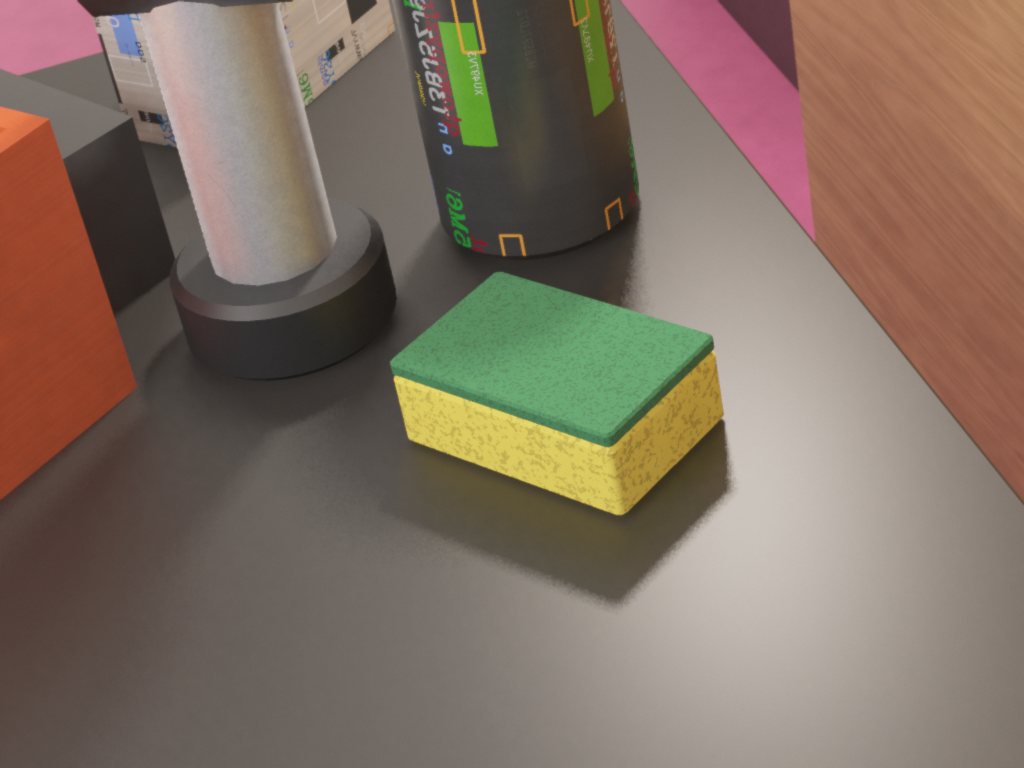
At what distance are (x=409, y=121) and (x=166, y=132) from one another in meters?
0.111

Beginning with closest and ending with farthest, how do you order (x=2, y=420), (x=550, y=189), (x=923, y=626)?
(x=923, y=626), (x=2, y=420), (x=550, y=189)

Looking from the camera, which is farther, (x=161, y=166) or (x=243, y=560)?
(x=161, y=166)

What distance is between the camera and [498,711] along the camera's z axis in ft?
2.308

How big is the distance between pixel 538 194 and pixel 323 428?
0.128 meters

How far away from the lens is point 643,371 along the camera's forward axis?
2.534 ft

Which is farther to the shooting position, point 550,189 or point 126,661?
point 550,189

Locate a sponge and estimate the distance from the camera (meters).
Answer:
(560,390), 0.771 meters

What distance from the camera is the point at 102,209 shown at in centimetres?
90.8

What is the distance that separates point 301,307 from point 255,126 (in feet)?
0.233

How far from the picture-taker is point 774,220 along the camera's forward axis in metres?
0.901

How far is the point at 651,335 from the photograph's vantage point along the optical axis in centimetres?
78.8

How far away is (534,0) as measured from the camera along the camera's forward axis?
0.837 metres

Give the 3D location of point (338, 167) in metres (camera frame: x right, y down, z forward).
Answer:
(-0.076, -0.094, 0.993)

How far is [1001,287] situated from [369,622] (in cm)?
42.8

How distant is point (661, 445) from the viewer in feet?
2.538

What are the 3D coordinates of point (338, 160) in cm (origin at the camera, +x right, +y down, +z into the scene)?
(-7.6, -9.8, 99.8)

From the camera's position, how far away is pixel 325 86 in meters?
1.052
